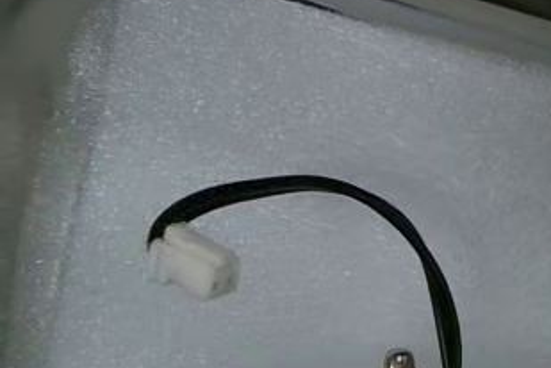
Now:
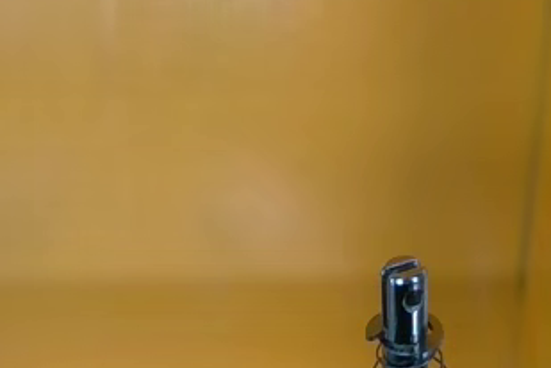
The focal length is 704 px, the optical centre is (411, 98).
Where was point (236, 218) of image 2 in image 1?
out of view
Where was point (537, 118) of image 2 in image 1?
out of view
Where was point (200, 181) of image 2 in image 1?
out of view
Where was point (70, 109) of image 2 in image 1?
out of view
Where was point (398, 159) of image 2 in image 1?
out of view
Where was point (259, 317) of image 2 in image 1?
out of view
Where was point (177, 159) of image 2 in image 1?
out of view
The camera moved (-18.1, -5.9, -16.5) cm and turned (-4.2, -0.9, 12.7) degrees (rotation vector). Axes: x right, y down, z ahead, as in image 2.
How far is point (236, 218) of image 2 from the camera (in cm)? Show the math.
Match in image 1: out of view, so can't triangulate
Estimated depth ~ 26.2 cm
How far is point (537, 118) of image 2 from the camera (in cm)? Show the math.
Match in image 1: out of view, so can't triangulate
Estimated depth ~ 26.1 cm
